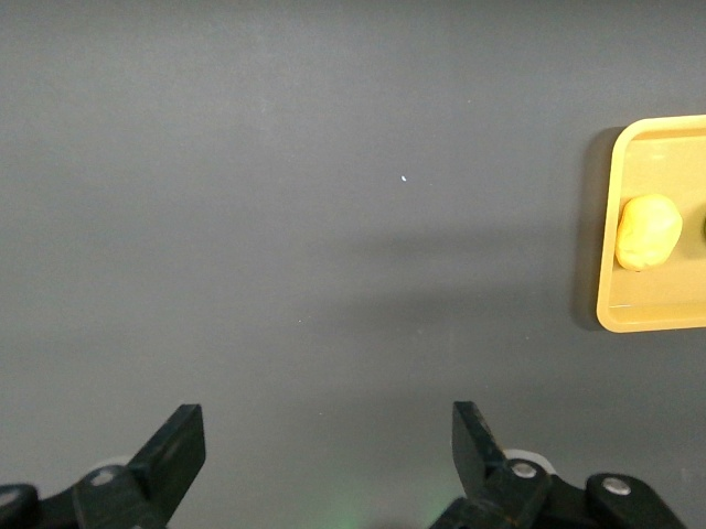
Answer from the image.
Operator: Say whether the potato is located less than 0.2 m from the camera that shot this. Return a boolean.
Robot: False
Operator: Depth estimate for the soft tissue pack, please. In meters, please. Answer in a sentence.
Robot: I can't spot any soft tissue pack.
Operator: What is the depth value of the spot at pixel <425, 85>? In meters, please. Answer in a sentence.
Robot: It's about 0.484 m away.
